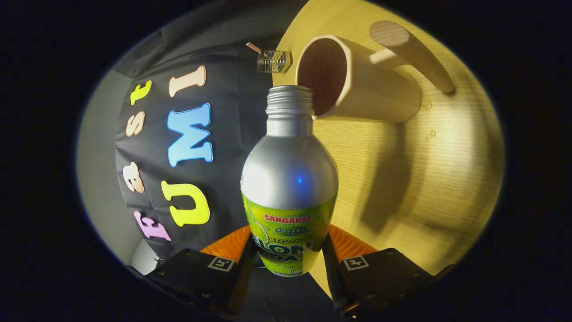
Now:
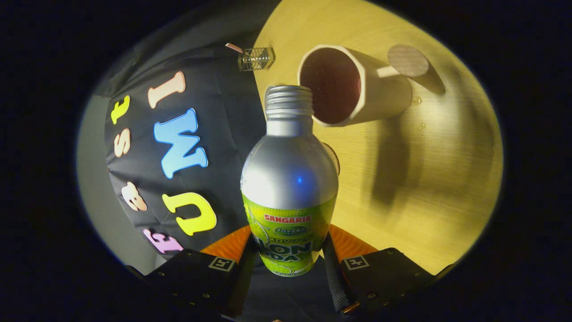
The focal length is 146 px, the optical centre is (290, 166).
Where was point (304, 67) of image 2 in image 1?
[303, 62]
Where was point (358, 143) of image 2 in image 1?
[359, 153]
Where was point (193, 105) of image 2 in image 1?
[209, 100]
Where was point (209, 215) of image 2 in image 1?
[203, 209]
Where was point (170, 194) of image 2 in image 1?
[169, 182]
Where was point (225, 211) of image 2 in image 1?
[220, 209]
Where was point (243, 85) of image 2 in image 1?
[262, 87]
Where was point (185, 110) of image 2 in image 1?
[201, 104]
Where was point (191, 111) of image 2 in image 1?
[206, 105]
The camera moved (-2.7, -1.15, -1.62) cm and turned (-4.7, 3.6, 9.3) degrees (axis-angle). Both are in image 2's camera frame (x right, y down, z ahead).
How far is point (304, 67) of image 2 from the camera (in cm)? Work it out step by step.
Match in image 1: (303, 62)
Lens distortion: too large to triangulate
Depth by eye ≈ 12.1 cm
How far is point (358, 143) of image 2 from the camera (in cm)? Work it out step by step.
Match in image 1: (359, 153)
Lens distortion: too large to triangulate
Depth by eye ≈ 22.6 cm
